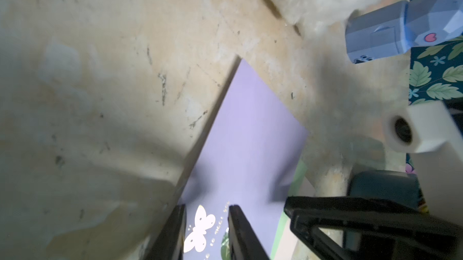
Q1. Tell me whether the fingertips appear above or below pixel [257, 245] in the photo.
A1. The fingertips appear above pixel [257, 245] in the photo.

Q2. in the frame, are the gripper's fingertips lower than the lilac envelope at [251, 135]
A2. Yes.

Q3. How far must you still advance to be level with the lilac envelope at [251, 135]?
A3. Still 5.2 cm.

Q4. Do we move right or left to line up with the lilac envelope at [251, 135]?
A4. Hmm, right.

